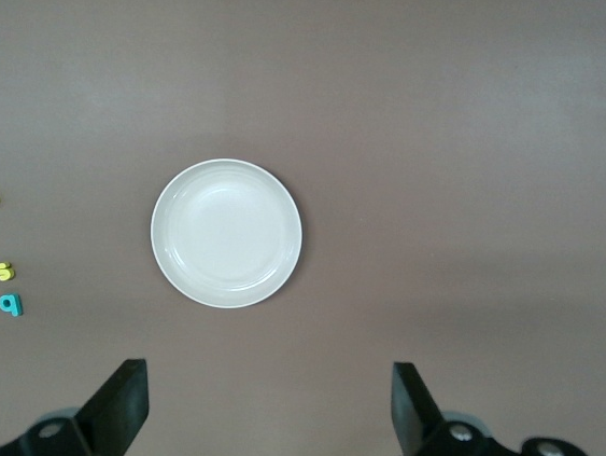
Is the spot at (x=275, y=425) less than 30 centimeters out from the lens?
No.
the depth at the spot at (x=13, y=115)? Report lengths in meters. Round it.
0.55 meters.
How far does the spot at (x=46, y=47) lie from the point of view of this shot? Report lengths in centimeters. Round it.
54 centimeters.
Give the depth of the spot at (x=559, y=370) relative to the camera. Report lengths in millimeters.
590 millimeters.
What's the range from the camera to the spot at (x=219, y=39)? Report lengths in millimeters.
530 millimeters.
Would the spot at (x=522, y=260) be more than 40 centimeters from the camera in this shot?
Yes.
